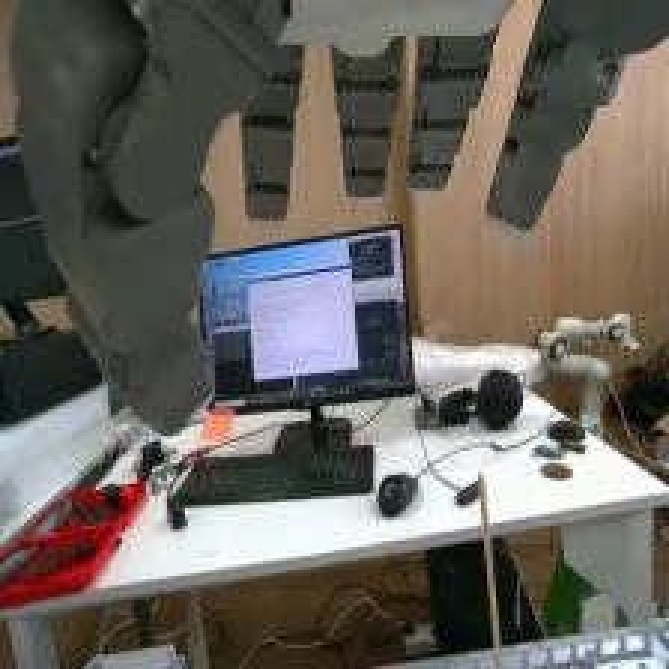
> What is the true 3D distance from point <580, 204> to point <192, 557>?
Around 2.87 metres.
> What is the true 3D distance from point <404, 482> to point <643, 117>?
Around 2.93 metres.
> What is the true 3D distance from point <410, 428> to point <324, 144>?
Around 1.97 metres.
